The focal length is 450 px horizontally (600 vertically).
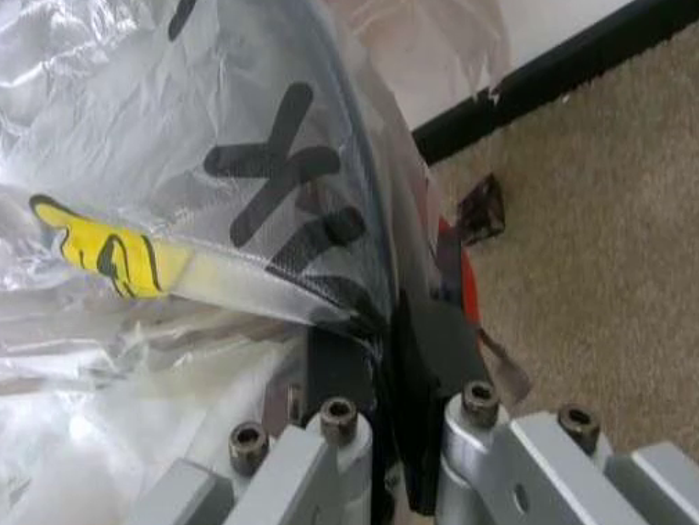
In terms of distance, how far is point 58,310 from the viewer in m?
0.160

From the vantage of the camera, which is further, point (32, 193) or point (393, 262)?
point (32, 193)

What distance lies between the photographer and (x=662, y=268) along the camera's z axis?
15.41 inches

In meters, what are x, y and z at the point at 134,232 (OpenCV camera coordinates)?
(-0.058, -0.006, 0.119)

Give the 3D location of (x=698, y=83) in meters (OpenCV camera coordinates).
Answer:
(0.297, -0.114, 0.406)

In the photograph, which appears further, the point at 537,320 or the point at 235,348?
the point at 537,320

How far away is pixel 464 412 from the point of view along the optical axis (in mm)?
90

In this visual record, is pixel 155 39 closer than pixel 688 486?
No

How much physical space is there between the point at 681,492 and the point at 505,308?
0.403m

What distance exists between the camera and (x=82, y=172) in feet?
0.421

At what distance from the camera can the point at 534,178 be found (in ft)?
1.549

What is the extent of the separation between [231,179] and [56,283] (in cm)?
9.6

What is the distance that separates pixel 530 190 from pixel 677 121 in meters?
0.123

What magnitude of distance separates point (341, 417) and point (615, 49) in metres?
0.456

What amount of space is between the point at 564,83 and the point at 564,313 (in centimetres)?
17.1

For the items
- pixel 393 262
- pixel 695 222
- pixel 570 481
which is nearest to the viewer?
pixel 570 481

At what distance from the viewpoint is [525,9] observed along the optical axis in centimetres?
39.8

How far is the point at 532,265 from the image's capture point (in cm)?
45.5

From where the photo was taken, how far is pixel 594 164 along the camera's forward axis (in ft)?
1.448

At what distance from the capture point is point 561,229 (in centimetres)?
44.6

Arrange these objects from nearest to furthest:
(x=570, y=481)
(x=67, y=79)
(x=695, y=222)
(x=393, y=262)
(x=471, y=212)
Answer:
(x=570, y=481)
(x=393, y=262)
(x=67, y=79)
(x=695, y=222)
(x=471, y=212)

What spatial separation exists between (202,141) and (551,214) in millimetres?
412

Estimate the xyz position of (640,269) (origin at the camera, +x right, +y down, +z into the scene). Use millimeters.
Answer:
(249, 5, 401)
